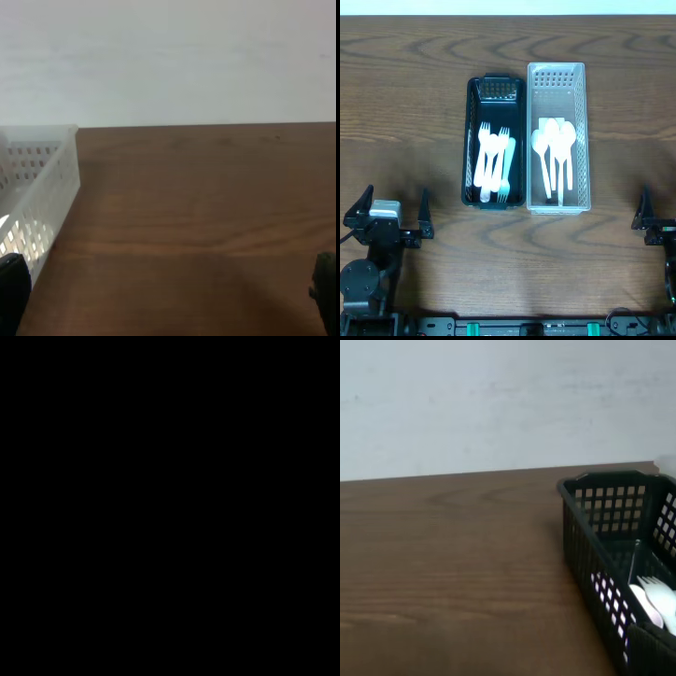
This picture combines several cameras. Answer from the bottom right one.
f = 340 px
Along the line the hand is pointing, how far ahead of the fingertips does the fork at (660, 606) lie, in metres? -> About 0.173 m
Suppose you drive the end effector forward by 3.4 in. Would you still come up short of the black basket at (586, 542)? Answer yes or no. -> Yes
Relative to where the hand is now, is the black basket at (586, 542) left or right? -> Right
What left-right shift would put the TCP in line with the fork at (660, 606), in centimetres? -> Right 18.3 cm
